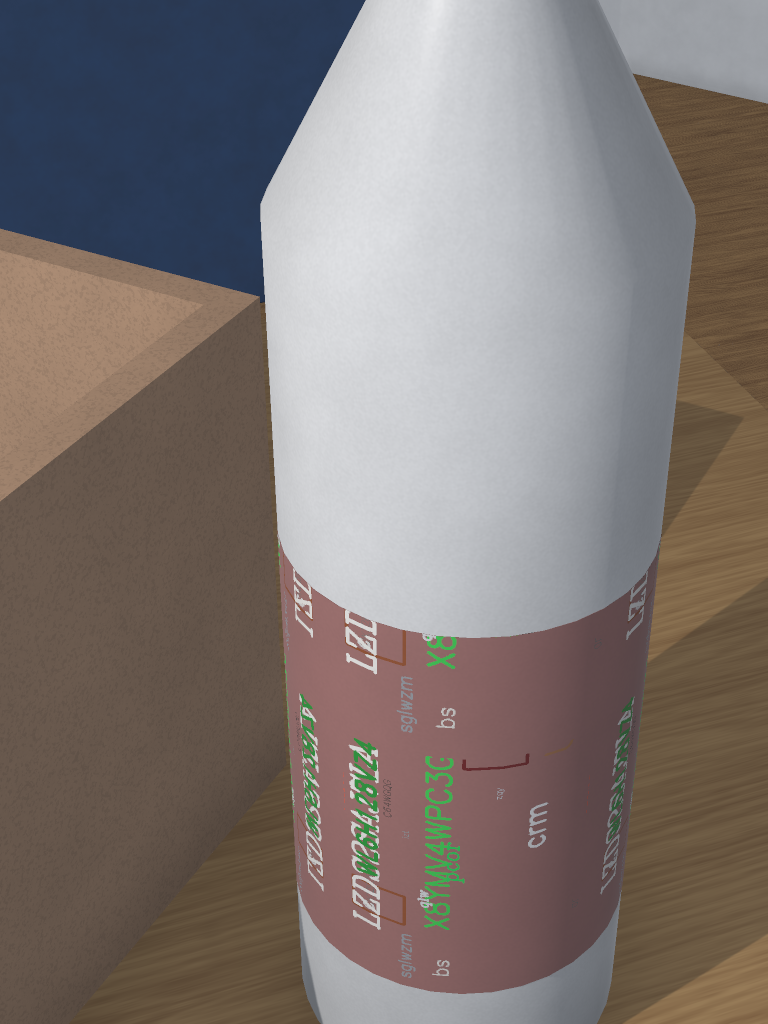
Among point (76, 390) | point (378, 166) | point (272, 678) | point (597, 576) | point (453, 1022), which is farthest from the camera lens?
point (272, 678)

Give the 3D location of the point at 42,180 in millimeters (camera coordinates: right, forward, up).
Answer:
(-502, 2436, 487)

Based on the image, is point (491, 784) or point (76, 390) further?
point (76, 390)

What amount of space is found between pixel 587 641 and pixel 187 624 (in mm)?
136

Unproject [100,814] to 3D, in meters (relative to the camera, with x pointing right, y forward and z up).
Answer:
(-0.075, 0.438, -0.080)

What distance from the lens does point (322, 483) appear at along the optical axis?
34.0 cm

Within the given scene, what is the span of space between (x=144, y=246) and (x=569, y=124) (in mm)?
2312

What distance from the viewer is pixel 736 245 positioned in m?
2.84

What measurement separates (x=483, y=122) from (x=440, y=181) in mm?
13

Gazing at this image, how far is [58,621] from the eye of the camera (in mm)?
395

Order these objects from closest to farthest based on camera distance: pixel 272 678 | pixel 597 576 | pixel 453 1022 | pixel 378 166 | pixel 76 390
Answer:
pixel 378 166 → pixel 597 576 → pixel 453 1022 → pixel 76 390 → pixel 272 678

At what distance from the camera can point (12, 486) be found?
1.200 feet

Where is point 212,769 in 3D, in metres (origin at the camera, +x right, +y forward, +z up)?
(-0.051, 0.489, -0.076)

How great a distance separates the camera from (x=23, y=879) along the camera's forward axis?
0.41 meters

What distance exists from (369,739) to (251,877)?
14.3 cm

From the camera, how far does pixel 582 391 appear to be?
12.43 inches

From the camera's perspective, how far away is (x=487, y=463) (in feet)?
1.05

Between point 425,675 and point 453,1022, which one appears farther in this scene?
point 453,1022

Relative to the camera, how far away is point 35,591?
38.3cm

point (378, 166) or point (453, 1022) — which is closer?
point (378, 166)

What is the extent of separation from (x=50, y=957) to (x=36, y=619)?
0.343 feet

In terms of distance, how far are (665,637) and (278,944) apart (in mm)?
188

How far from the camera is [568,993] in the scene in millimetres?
427
